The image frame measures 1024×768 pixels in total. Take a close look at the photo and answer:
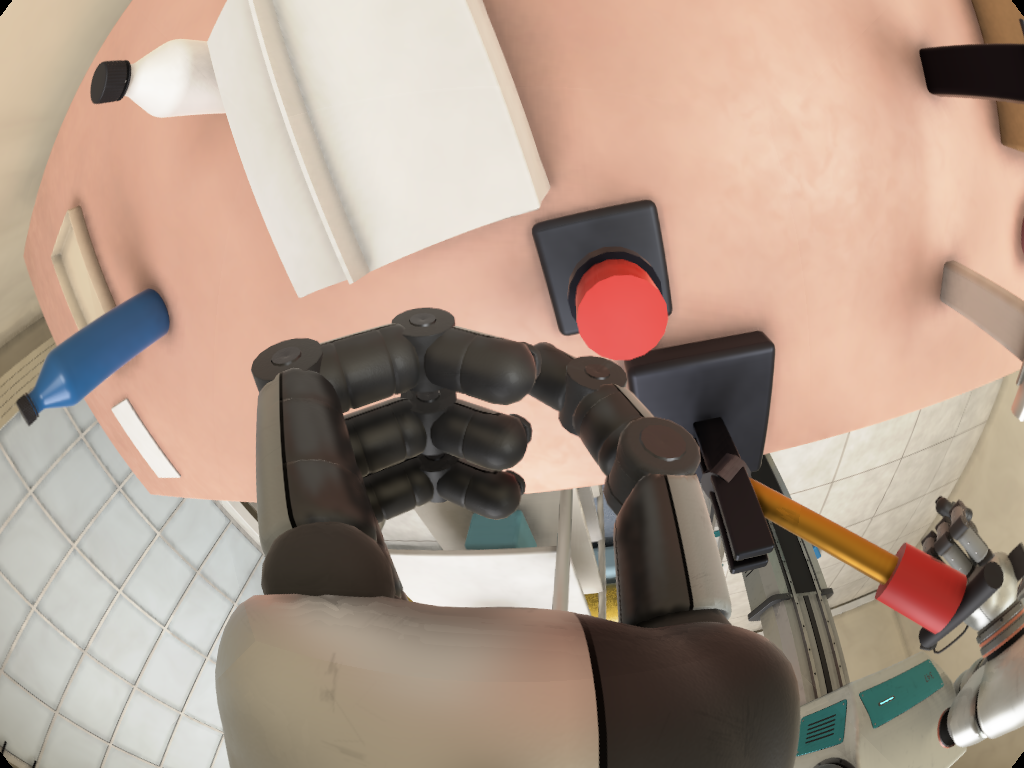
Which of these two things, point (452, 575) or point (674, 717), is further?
point (452, 575)

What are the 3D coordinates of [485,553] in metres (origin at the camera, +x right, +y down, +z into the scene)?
(-0.046, 0.293, 0.612)

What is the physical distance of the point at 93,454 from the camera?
3.692ft

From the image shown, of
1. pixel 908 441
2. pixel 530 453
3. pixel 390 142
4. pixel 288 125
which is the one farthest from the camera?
pixel 908 441

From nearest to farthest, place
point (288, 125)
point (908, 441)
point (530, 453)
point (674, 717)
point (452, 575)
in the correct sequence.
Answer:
point (674, 717), point (288, 125), point (530, 453), point (452, 575), point (908, 441)

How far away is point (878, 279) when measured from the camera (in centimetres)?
23.8

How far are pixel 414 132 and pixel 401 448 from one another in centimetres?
11.8

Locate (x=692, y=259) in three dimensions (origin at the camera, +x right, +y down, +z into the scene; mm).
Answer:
(146, -101, 273)

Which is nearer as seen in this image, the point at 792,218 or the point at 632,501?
the point at 632,501

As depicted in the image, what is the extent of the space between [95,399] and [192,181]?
2.741 ft

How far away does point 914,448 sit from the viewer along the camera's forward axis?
1.374 m

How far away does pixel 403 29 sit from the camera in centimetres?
10.0

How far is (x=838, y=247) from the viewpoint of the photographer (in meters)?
0.236

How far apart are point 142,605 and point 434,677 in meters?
2.700

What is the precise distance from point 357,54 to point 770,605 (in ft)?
3.395

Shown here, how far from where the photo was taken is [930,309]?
23.2 cm

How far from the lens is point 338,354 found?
7.7 cm

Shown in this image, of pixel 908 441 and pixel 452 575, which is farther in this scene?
pixel 908 441

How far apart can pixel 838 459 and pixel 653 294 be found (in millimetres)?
2185

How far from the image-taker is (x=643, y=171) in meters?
0.242

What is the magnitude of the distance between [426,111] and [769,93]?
0.269 meters

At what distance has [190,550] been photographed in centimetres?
162.4

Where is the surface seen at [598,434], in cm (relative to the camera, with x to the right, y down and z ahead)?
(2.3, 1.4, 10.1)
